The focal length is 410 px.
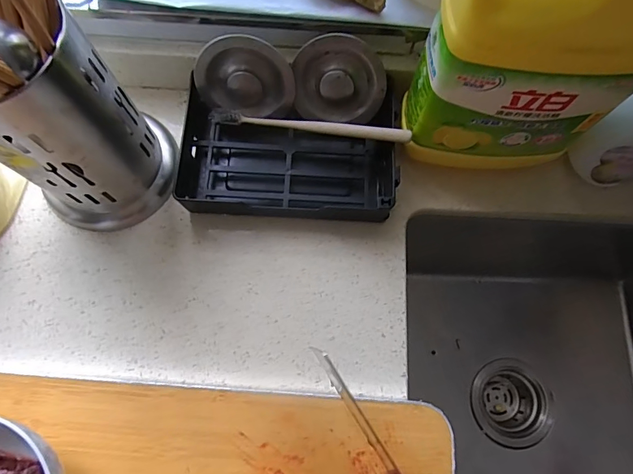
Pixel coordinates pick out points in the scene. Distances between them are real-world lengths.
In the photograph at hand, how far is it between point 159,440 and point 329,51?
1.119 ft

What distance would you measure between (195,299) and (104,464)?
135mm

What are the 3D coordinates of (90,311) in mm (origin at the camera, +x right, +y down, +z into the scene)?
(-189, 63, 350)

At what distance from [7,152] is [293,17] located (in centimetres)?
22.8

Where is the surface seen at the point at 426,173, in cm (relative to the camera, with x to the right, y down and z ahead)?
(10.3, -5.9, 38.1)

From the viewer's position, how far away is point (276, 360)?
0.343m

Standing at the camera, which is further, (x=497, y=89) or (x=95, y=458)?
(x=95, y=458)

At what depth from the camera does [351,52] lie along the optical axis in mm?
352

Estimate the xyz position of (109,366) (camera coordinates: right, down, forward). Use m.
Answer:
(-0.168, 0.105, 0.339)

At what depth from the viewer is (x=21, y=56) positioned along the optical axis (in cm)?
21.6

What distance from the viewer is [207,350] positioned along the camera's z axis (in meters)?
0.343

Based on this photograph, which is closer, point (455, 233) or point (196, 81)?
point (196, 81)

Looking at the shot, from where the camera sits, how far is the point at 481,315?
1.850 ft

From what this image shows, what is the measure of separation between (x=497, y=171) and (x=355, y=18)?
0.600ft

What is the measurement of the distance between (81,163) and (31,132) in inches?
1.70

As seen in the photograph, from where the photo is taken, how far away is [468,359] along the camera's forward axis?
0.549 metres

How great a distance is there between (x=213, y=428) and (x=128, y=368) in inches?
3.44

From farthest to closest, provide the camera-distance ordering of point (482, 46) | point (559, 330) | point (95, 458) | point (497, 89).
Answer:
point (559, 330) → point (95, 458) → point (497, 89) → point (482, 46)

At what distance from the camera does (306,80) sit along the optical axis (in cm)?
36.7

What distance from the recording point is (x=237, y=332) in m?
0.348

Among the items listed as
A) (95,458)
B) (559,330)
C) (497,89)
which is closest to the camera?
(497,89)

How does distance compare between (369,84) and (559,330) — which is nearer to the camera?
(369,84)

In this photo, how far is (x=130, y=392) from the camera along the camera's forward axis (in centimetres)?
32.2
